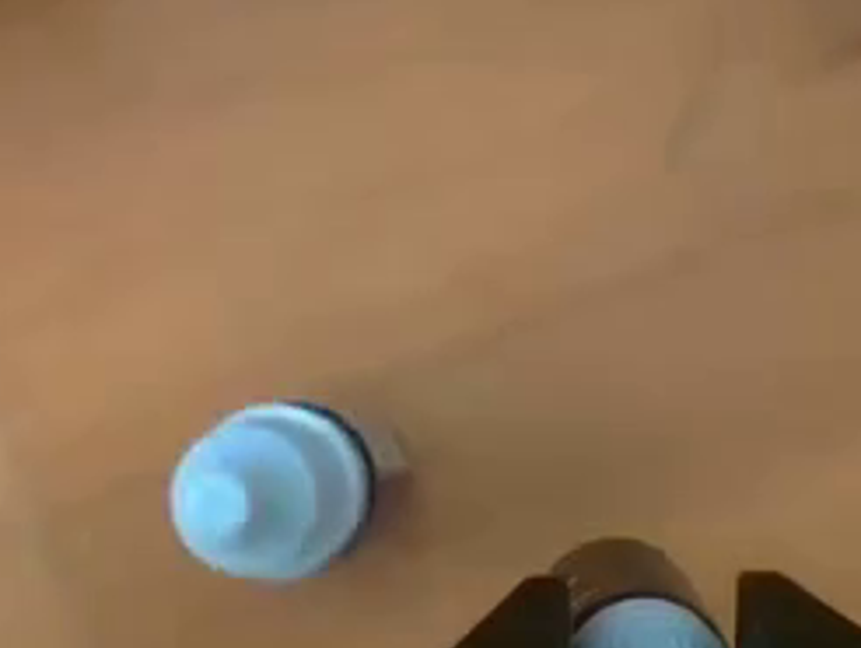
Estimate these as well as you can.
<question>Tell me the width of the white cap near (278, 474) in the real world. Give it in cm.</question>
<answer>1.7 centimetres</answer>
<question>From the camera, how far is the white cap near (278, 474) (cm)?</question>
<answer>10.3 centimetres</answer>
